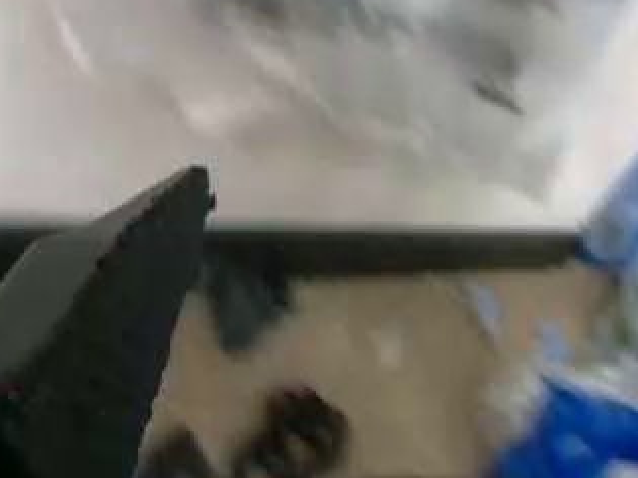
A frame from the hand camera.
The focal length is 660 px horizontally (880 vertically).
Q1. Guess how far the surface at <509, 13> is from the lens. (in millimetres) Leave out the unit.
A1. 351

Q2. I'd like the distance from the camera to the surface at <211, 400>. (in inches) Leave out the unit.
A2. 19.0

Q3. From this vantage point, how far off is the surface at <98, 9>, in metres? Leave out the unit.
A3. 0.269

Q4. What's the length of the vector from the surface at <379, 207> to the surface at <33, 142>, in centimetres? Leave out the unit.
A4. 28.4

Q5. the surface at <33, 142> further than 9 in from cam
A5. yes

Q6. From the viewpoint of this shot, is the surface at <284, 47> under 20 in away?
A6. yes

